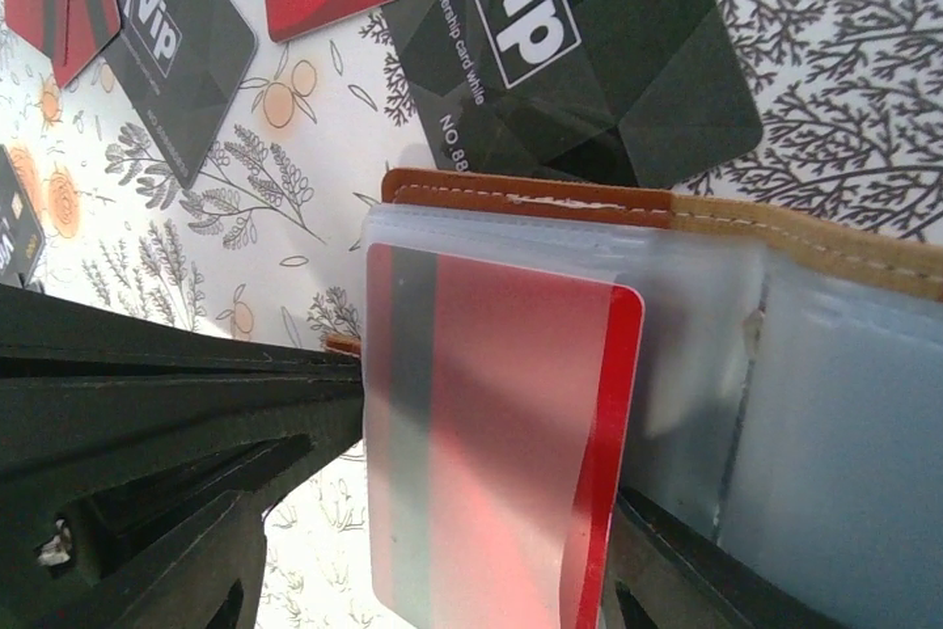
1. In the gripper's camera frame: up or down to point at the card holder at <800, 442>? Reply in plain English.
In the wrist camera image, pointing straight at the card holder at <800, 442> requires the gripper to move up.
2. How far should you strafe to line up with the card holder at <800, 442>, in centimetres? Reply in plain English.
The off-center distance of the card holder at <800, 442> from the gripper centerline is 4.7 centimeters right.
